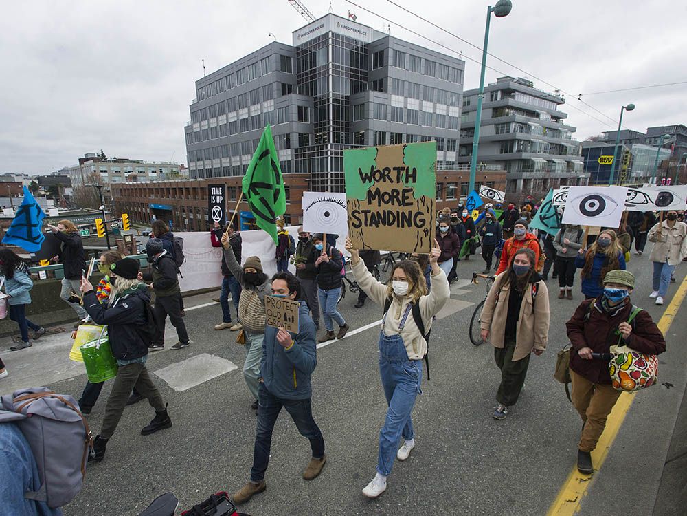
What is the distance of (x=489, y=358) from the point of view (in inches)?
216

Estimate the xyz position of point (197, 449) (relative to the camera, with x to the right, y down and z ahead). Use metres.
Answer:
(-1.49, 1.96, 3.61)

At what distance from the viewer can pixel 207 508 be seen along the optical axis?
2.05 m

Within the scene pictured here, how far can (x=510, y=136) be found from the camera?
68562mm

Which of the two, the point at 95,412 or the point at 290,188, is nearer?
the point at 95,412

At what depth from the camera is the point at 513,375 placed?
13.0ft

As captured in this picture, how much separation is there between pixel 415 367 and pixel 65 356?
5757 mm

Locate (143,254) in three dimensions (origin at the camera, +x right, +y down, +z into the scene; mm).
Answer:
(-4967, -77, 8773)

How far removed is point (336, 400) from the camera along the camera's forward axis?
4.38m

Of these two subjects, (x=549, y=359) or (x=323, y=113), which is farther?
(x=323, y=113)

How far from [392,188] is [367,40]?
55696 mm

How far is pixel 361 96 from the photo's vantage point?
158 feet

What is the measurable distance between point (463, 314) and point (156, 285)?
5787 millimetres

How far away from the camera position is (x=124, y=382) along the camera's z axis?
355cm

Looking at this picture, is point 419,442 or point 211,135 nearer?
point 419,442

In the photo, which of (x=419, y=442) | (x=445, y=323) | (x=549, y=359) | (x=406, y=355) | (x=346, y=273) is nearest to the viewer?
(x=406, y=355)

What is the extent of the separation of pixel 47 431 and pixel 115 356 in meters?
2.06

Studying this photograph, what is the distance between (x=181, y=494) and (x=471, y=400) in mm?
3285

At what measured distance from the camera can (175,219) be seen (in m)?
71.5

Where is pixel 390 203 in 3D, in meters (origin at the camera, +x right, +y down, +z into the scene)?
(0.46, -0.52, 3.41)

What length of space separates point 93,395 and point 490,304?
4734mm

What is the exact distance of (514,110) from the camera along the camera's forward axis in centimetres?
7000

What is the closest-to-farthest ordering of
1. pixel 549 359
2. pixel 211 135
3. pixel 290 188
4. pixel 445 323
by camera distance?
pixel 549 359, pixel 445 323, pixel 290 188, pixel 211 135
